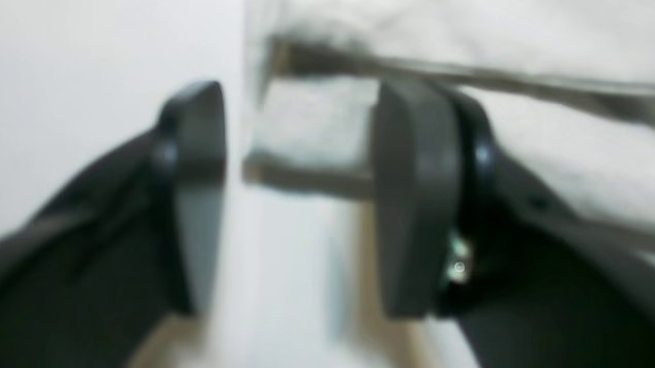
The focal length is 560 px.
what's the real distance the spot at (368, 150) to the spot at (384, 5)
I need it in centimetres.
3.1 centimetres.
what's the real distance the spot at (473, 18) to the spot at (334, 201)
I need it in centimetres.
5.1 centimetres.
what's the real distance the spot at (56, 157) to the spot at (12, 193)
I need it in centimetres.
1.4 centimetres.
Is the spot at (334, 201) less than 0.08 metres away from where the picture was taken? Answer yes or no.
No.
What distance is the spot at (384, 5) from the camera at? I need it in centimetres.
11.5 centimetres.
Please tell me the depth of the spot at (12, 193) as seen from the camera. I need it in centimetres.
13.2 centimetres.
